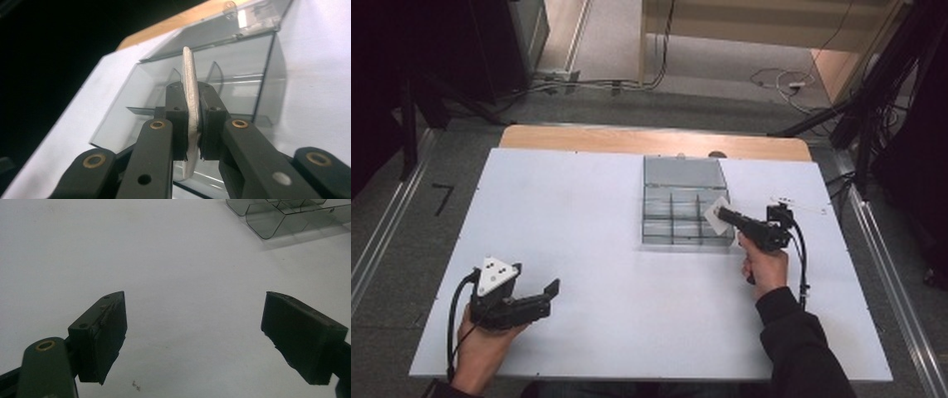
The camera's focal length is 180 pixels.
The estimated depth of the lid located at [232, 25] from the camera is 25.1 cm.
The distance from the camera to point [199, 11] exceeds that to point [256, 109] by 28.3 cm.
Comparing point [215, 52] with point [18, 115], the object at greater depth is point [18, 115].
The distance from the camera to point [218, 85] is 18.8 cm.
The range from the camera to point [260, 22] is 21.6 cm.
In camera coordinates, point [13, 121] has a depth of 83.8 cm.
